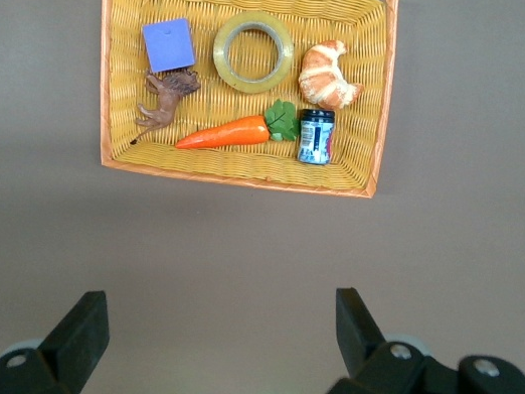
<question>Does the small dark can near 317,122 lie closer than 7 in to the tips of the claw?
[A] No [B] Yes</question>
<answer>A</answer>
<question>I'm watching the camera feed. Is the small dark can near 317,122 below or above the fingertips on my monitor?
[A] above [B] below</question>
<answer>A</answer>
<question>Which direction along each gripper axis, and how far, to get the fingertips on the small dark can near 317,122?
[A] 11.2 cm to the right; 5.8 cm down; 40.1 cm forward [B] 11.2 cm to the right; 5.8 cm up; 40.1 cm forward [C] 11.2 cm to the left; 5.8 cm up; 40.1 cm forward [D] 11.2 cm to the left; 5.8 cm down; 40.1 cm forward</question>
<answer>B</answer>
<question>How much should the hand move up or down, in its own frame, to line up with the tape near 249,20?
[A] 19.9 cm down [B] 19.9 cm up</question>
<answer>B</answer>
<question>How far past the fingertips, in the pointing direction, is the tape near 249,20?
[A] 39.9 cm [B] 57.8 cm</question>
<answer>A</answer>
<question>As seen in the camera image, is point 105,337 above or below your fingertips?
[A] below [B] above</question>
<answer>A</answer>
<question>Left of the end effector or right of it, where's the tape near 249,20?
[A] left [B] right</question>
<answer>B</answer>
